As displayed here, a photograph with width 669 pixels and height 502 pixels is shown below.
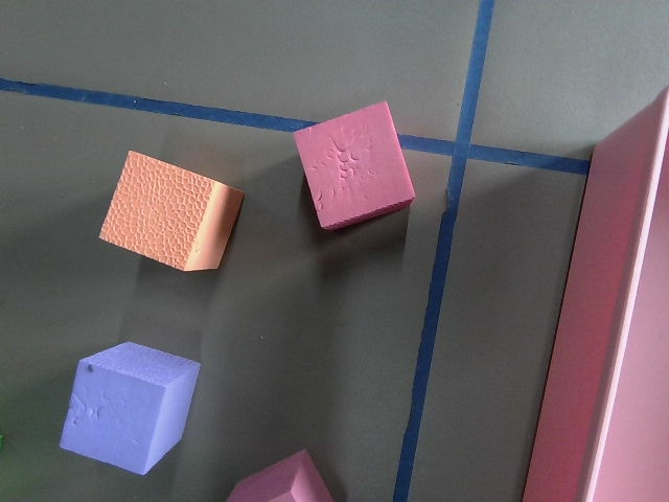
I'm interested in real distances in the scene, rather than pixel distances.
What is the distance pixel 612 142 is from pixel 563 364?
14.2 cm

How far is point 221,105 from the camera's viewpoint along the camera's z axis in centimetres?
35.8

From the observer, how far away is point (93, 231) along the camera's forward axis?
0.369 meters

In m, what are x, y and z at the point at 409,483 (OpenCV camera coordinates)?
(0.052, 0.167, 0.345)

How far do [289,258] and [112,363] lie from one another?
136 mm

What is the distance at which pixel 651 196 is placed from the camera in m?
0.233

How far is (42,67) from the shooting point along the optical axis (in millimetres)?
372

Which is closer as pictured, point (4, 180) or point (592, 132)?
point (592, 132)

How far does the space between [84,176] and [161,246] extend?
0.399 feet

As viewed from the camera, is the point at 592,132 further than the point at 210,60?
No

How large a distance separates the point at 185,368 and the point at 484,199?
0.242 meters

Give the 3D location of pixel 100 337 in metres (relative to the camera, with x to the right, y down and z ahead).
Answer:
(-0.179, 0.067, 0.369)

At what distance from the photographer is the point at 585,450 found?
9.77 inches

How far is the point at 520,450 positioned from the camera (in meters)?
0.338

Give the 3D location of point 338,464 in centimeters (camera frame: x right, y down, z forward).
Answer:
(0.2, 15.6, 35.0)

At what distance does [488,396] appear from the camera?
339mm

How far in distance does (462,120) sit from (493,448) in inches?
9.09

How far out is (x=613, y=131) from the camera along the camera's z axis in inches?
11.94

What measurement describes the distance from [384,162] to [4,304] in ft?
1.035

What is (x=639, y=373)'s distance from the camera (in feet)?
1.070

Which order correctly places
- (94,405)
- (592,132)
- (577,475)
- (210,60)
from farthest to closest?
(210,60) → (592,132) → (94,405) → (577,475)

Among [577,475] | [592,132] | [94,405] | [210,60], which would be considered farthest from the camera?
[210,60]

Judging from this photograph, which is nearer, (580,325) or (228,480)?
(580,325)
